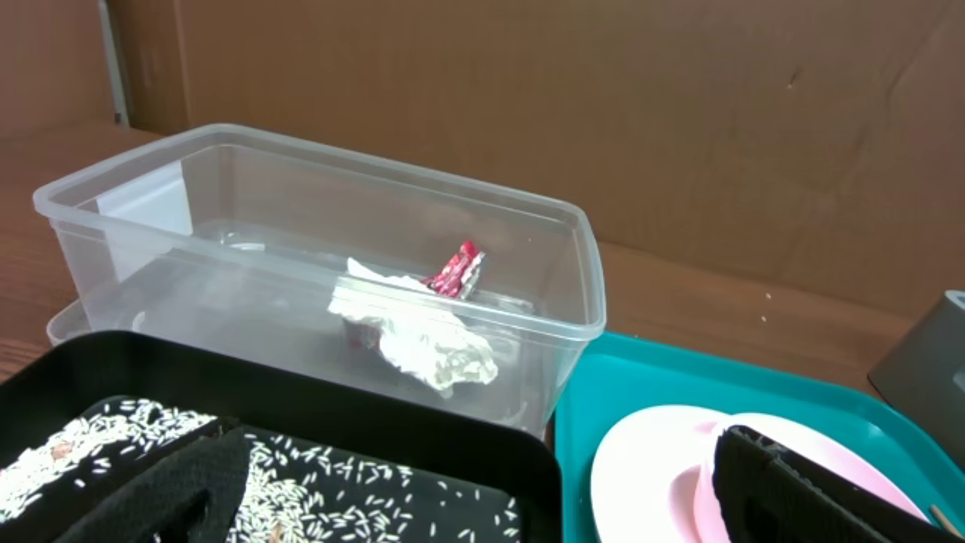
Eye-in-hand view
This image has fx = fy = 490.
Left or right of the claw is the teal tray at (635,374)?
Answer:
The teal tray at (635,374)? right.
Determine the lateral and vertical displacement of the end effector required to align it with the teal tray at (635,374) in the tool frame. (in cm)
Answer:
Move the gripper 12.3 cm right and 17.7 cm down.
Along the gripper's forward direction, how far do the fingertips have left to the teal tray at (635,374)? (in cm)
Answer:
25.0 cm or so.
